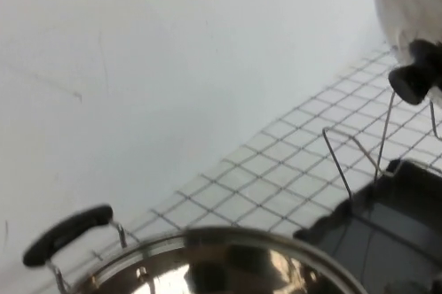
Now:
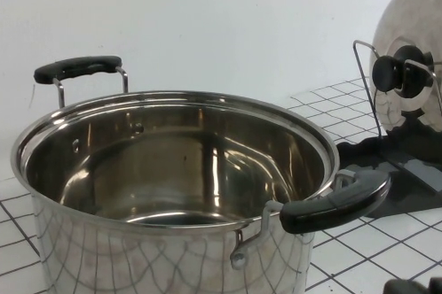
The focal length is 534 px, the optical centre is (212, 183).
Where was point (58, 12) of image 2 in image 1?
[20, 145]
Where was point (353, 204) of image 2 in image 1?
out of view
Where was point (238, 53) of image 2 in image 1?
[208, 109]
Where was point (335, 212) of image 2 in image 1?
out of view
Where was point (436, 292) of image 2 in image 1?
on the gripper
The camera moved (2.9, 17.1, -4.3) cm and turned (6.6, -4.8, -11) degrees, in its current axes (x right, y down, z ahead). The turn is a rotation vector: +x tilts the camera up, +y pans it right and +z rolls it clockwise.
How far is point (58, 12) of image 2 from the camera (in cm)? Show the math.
In image 1: (20, 145)
Lens distortion: small
Corrected for the turn = (20, 145) rotated by (-6.6, 4.8, 11) degrees = (74, 176)
Disparity in y = 176 - 12 = 164 px
Pixels from centre = 176 - 183 = -7 px
Depth = (focal length * move down - pixels from centre * move ahead) / disparity = (534 * 17.1 - (-7) * (-4.3)) / 164 = (9131.4 - 30.1) / 164 = 9101.3 / 164 = 55.5 cm
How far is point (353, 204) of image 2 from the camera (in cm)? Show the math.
In image 1: out of view, so can't triangulate
Estimated depth ≈ 27.1 cm
